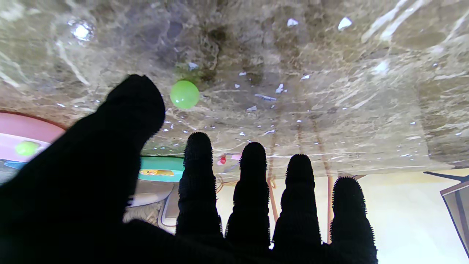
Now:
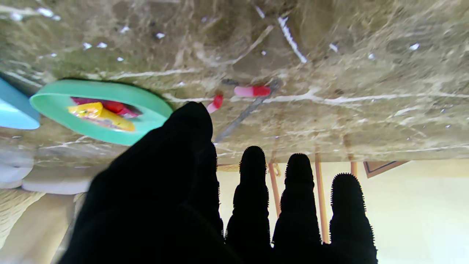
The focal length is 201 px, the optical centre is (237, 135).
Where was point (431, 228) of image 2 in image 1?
[379, 224]
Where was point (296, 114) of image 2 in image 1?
[271, 161]
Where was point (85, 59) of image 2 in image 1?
[152, 151]
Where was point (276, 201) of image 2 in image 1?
[270, 209]
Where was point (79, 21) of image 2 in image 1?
[154, 143]
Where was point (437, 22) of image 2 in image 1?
[318, 138]
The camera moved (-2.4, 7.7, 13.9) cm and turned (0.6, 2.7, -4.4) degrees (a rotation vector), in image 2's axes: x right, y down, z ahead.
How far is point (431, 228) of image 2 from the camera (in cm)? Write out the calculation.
In image 1: (379, 224)
Lens distortion: too large to triangulate
Depth by eye ≈ 29.5 cm
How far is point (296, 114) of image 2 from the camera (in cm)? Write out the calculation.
In image 1: (271, 161)
Lens distortion: small
Corrected for the turn = (271, 161) rotated by (-0.6, -2.7, 4.4) degrees = (259, 165)
Shift in y = 165 − 114 = 51 px
Pixels from centre = 165 − 135 = 30 px
Depth = (focal length × move down − pixels from centre × move ahead) / shift = (201 × 7.7 − 30 × 13.9) / 51 = (1547.7 − 417) / 51 = 1130.7 / 51 = 22.2 cm
